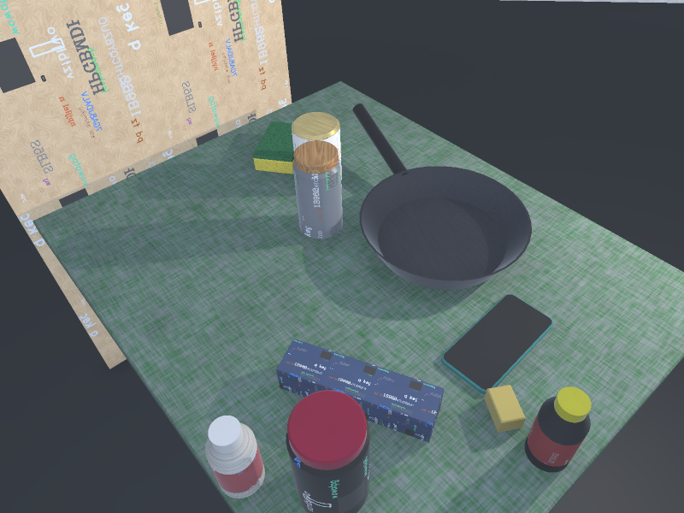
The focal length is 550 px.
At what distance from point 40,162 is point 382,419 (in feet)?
2.722

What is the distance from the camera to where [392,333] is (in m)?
0.698

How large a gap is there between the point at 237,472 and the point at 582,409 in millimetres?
325

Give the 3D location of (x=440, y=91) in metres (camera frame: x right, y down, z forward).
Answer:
(0.427, -0.712, 2.382)

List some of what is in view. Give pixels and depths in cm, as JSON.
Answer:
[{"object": "box", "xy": [365, 385], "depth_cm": 60.0}, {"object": "jar", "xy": [329, 452], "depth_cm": 45.2}, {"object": "block", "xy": [504, 408], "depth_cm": 59.6}, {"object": "phone", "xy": [497, 343], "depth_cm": 67.3}]

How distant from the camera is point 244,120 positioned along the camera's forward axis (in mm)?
1298

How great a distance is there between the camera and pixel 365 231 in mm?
772

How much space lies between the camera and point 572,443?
521 mm

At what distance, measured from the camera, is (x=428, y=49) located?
8.734 feet

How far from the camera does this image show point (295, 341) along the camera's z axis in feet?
2.110

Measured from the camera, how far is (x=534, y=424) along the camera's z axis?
0.554 metres

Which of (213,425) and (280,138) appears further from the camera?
(280,138)

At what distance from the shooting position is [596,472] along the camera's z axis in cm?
122.6

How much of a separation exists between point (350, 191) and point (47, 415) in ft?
3.311

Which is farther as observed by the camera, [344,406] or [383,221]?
[383,221]

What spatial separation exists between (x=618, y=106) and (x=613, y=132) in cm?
20.7

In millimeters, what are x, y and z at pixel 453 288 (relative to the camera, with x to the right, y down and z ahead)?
(150, 43, 738)

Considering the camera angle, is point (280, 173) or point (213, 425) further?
point (280, 173)
